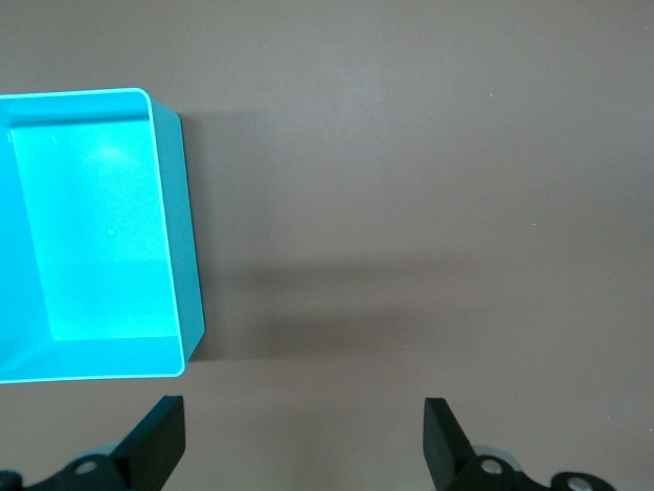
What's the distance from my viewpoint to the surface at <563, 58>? 0.493 metres, roughly.
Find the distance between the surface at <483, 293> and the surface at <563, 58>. Approximately 0.311 metres.
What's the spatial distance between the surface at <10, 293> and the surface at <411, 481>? Somewhere around 0.613 metres.
